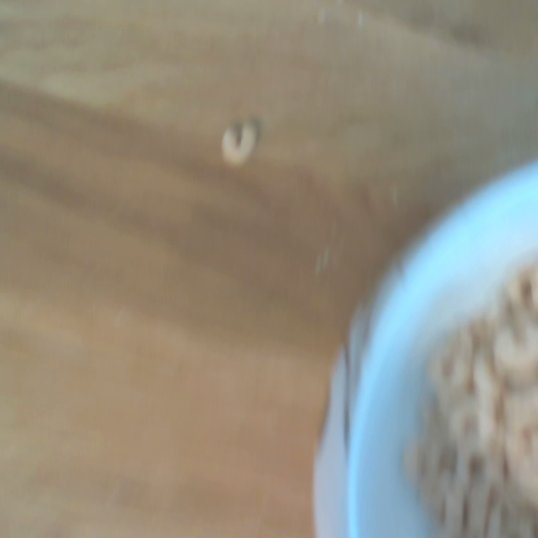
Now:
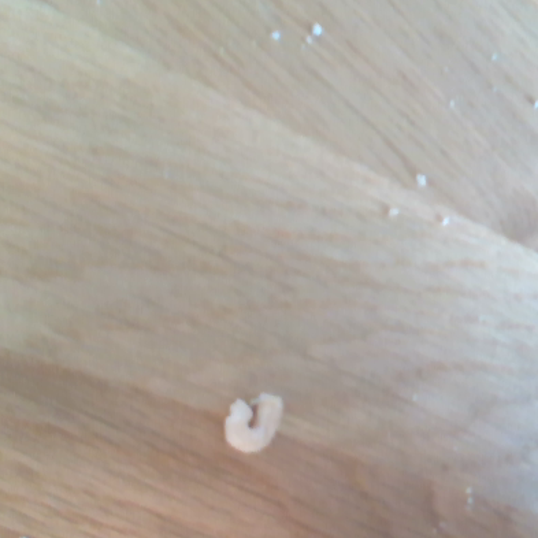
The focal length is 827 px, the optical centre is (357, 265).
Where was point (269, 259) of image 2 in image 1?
[239, 54]
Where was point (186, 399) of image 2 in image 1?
[198, 137]
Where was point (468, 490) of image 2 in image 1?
[395, 192]
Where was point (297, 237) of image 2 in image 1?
[256, 40]
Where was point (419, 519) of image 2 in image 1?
[360, 209]
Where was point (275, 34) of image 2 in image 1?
out of view
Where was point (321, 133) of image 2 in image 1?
out of view
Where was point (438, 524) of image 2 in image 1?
[375, 212]
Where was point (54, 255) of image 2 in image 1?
[111, 59]
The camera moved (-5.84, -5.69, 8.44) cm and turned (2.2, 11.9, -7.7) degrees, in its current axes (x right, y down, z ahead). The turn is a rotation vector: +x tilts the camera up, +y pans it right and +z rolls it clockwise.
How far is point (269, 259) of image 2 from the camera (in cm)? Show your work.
Match in image 1: (239, 54)
Lens distortion: small
Without the rotation = (239, 54) rotated by (-2.2, -11.9, 7.7) degrees = (88, 52)
Shift in y = 52 - 259 = -207 px
Pixels from centre = 52 - 265 = -213 px
Depth = (focal length × move down - pixels from centre × move ahead) / shift = (827 × (-5.69) - (-213) × 8.44) / (-207) = (-4705.63 - (-1797.72)) / (-207) = -2907.91 / (-207) = 14.0 cm
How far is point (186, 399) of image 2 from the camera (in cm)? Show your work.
Match in image 1: (198, 137)
Lens distortion: small
Without the rotation = (198, 137) rotated by (-2.2, -11.9, 7.7) degrees = (30, 129)
Shift in y = 129 - 399 = -270 px
Pixels from centre = 129 - 265 = -136 px
Depth = (focal length × move down - pixels from centre × move ahead) / shift = (827 × (-5.69) - (-136) × 8.44) / (-270) = (-4705.63 - (-1147.84)) / (-270) = -3557.79 / (-270) = 13.2 cm
